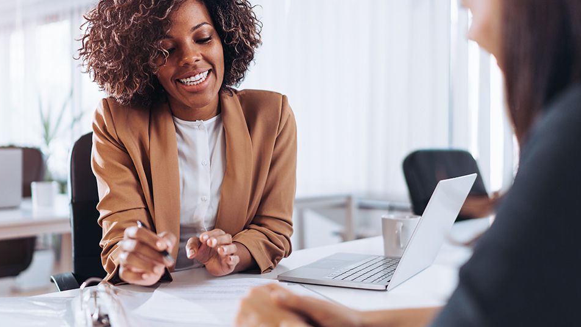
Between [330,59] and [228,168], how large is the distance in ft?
7.79

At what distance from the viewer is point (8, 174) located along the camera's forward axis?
264 centimetres

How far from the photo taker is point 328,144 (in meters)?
3.72

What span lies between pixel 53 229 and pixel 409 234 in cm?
164

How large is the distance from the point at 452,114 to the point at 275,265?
2166 mm

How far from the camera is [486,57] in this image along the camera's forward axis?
3.03m

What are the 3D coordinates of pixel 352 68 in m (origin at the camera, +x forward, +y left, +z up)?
(3.57, -0.37, 0.58)

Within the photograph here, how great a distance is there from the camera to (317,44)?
3.73 m

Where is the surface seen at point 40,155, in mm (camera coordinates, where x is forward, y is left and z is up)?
(3248, 1396, 43)

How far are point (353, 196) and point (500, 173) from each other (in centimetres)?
86

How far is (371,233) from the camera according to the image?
3.42m

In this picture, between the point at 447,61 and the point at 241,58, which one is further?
the point at 447,61

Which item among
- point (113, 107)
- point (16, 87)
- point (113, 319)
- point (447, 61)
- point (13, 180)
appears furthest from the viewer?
point (16, 87)

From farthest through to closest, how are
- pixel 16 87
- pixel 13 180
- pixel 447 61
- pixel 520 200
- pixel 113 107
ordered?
pixel 16 87 → pixel 447 61 → pixel 13 180 → pixel 113 107 → pixel 520 200

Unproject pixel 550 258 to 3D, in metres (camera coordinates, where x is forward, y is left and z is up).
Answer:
(0.45, -0.20, -0.07)

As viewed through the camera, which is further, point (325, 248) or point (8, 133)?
point (8, 133)

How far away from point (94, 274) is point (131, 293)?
0.58 m

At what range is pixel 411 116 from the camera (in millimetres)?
3326

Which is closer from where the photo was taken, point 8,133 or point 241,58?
point 241,58

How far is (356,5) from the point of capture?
3.52 m

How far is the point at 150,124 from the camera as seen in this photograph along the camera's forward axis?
55.4 inches

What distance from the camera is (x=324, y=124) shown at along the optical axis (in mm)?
3741

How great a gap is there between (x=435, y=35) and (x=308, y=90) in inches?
36.5
